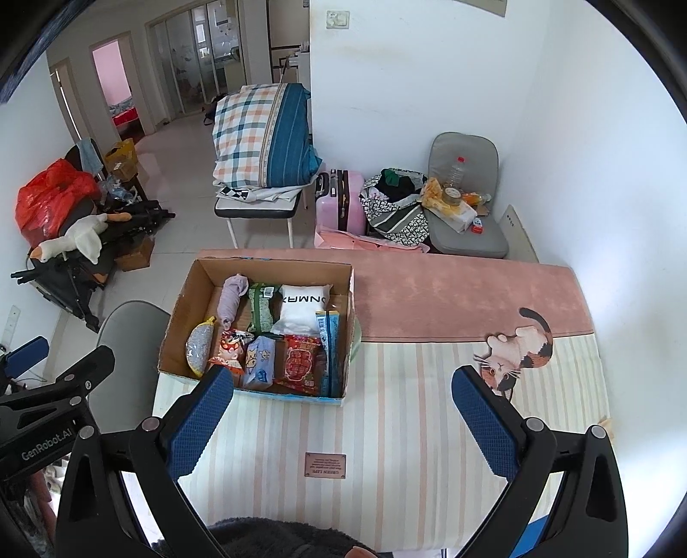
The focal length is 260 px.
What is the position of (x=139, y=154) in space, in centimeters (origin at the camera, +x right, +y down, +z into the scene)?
(-275.8, -186.4, 245.6)

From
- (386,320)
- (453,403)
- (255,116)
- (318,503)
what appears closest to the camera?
(318,503)

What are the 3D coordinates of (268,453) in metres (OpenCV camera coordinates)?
(-0.128, 0.287, 0.391)

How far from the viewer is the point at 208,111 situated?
2.58 meters

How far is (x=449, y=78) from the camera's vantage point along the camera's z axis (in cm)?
75.2

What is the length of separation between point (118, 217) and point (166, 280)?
56.8 cm

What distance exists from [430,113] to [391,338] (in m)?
0.99

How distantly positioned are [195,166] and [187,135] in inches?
42.31

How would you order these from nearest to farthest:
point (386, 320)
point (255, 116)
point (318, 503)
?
1. point (318, 503)
2. point (386, 320)
3. point (255, 116)

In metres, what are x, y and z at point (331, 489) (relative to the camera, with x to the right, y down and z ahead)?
(-0.016, 0.341, 0.361)

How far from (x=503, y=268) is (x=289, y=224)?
3.149ft

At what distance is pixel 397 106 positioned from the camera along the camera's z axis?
0.91m

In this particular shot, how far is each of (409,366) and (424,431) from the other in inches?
5.14

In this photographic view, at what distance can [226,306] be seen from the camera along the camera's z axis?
487mm

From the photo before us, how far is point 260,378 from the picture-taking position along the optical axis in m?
0.40

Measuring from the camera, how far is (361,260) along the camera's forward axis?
0.61 metres

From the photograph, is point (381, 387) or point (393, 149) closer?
point (381, 387)

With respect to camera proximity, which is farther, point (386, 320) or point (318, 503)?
point (386, 320)

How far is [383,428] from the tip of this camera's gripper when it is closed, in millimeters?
366

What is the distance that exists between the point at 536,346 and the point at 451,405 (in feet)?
0.91

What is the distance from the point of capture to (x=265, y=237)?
1.56 metres

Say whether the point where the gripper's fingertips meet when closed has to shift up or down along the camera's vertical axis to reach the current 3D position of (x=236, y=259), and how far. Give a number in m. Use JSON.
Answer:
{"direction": "up", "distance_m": 0.097}

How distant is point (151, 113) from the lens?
2.62 metres

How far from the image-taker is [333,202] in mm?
1064

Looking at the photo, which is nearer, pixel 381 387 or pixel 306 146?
pixel 381 387

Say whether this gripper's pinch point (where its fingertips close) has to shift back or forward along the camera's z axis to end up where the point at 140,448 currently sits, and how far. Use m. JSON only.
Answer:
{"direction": "back", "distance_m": 0.078}

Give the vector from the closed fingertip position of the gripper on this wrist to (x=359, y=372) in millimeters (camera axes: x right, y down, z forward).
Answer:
(33, 115, 349)
